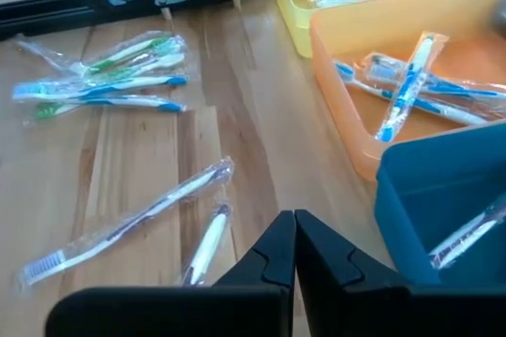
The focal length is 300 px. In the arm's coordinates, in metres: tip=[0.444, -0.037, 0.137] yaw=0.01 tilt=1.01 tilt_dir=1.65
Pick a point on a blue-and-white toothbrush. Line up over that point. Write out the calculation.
Blue-and-white toothbrush: pixel (453, 112)
Going straight down, the gripper lands at: (305, 308)
Offset right in the picture ≈ 0.155 m
Offset up in the picture ≈ 0.168 m
Picture right, in the arm's axes = (cos(yaw), sin(yaw)) = (cos(0.01), sin(0.01)) = (1.000, 0.010)
Picture up, in the arm's axes = (-sin(yaw), cos(yaw)) = (-0.010, 1.000)
Move = offset right · picture right + offset up · picture up = 0.155 · (1.000, 0.010) + 0.168 · (-0.010, 1.000) = (0.153, 0.170) m
Goal = tip + move = (0.444, -0.037) + (0.153, 0.170) = (0.597, 0.133) m
Distance to move = √(0.153² + 0.170²) = 0.229 m
Lined up before moving (within 0.02 m)? 0.229 ≥ 0.02, so no
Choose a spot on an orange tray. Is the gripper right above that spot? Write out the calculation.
Orange tray: pixel (355, 29)
Going straight down, the gripper lands at: (305, 308)
Offset right in the picture ≈ 0.076 m
Offset up in the picture ≈ 0.277 m
Picture right, in the arm's axes = (cos(yaw), sin(yaw)) = (cos(0.01), sin(0.01)) = (1.000, 0.010)
Picture up, in the arm's axes = (-sin(yaw), cos(yaw)) = (-0.010, 1.000)
Move = offset right · picture right + offset up · picture up = 0.076 · (1.000, 0.010) + 0.277 · (-0.010, 1.000) = (0.073, 0.278) m
Goal = tip + move = (0.444, -0.037) + (0.073, 0.278) = (0.517, 0.241) m
Distance to move = √(0.073² + 0.278²) = 0.287 m
Lined up (within 0.02 m)? 0.287 ≥ 0.02, so no
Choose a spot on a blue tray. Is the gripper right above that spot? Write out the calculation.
Blue tray: pixel (445, 173)
Going straight down, the gripper lands at: (305, 308)
Offset right in the picture ≈ 0.122 m
Offset up in the picture ≈ 0.097 m
Picture right, in the arm's axes = (cos(yaw), sin(yaw)) = (cos(0.01), sin(0.01)) = (1.000, 0.010)
Picture up, in the arm's axes = (-sin(yaw), cos(yaw)) = (-0.010, 1.000)
Move = offset right · picture right + offset up · picture up = 0.122 · (1.000, 0.010) + 0.097 · (-0.010, 1.000) = (0.121, 0.098) m
Goal = tip + move = (0.444, -0.037) + (0.121, 0.098) = (0.565, 0.061) m
Distance to move = √(0.121² + 0.098²) = 0.156 m
Lined up (within 0.02 m)? 0.156 ≥ 0.02, so no
